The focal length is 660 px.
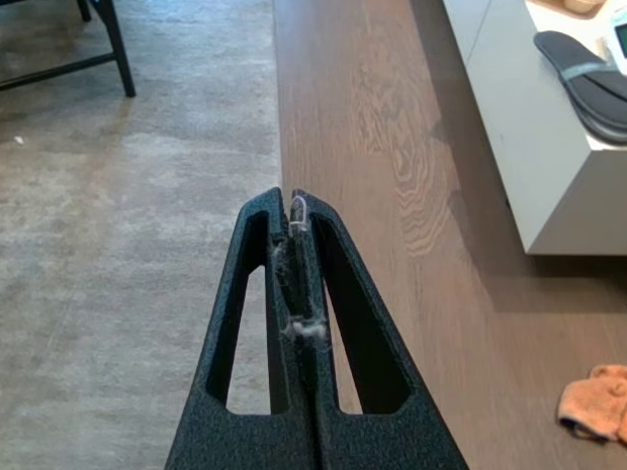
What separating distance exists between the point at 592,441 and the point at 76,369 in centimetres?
97.1

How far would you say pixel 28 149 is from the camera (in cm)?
154.0

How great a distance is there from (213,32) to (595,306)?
1.227 meters

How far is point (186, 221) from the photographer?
146.1cm

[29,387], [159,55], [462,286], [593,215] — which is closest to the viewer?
[29,387]

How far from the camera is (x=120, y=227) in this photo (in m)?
1.428

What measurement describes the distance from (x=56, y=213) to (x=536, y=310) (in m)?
1.063

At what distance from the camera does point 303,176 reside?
157.5 centimetres

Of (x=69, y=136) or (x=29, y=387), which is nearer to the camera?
(x=29, y=387)

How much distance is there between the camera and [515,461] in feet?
3.996

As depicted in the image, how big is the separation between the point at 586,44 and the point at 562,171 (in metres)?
0.258

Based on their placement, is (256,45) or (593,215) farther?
(256,45)

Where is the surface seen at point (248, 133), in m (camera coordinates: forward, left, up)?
(1.651, 0.169, 0.253)

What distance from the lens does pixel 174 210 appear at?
4.835 ft

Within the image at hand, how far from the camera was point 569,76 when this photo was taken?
1199mm

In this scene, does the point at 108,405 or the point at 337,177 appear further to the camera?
the point at 337,177

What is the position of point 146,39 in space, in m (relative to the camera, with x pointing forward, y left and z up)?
(1.842, 0.482, 0.558)

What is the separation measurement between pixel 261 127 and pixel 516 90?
1.971 ft

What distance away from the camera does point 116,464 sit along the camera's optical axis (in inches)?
43.84

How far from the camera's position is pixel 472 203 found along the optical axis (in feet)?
5.244

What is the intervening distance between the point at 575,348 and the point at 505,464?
30.9 cm

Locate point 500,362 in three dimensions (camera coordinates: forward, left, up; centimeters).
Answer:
(134.1, -36.1, -25.2)

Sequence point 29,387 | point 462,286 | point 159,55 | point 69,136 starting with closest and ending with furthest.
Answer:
point 29,387 < point 462,286 < point 69,136 < point 159,55
